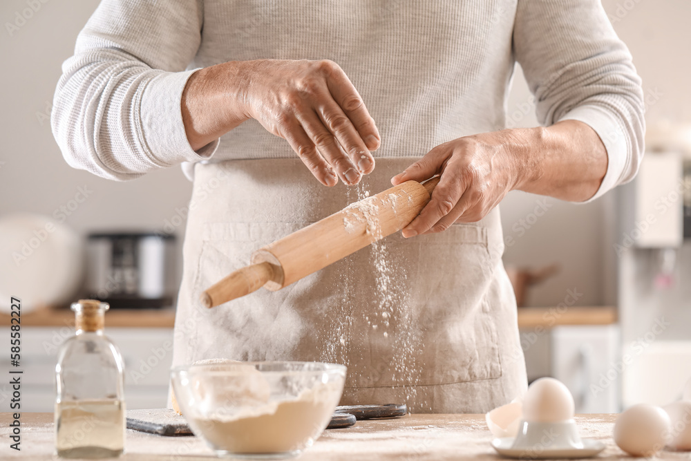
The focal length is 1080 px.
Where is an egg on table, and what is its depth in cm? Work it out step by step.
Location: (548, 401)
Endpoints: (523, 401), (573, 401)
Size in pixels = 573 − 523 = 50 px
Real size ≈ 4.6 cm
Distance = focal length × real size ÷ size in pixels = 1080 × 4.6 ÷ 50 = 99.4 cm
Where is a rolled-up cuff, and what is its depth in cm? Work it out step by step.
Location: (168, 121)
Endpoints: (157, 75), (179, 163)
Size in pixels = √((179 − 157)² + (163 − 75)²) = 91 px
Real size ≈ 10.7 cm
Distance = focal length × real size ÷ size in pixels = 1080 × 10.7 ÷ 91 = 127.0 cm
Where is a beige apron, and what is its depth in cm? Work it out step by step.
Location: (356, 299)
Endpoints: (187, 233), (522, 357)
Size in pixels = √((522 − 187)² + (357 − 233)²) = 357 px
Real size ≈ 45.6 cm
Distance = focal length × real size ÷ size in pixels = 1080 × 45.6 ÷ 357 = 137.9 cm
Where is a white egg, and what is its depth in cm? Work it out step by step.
Location: (642, 430)
Endpoints: (614, 441), (669, 419)
Size in pixels = √((669 − 614)² + (441 − 419)²) = 59 px
Real size ≈ 5.4 cm
Distance = focal length × real size ÷ size in pixels = 1080 × 5.4 ÷ 59 = 98.8 cm
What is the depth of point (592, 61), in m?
1.488
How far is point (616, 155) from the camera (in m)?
1.446
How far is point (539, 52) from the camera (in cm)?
151.8
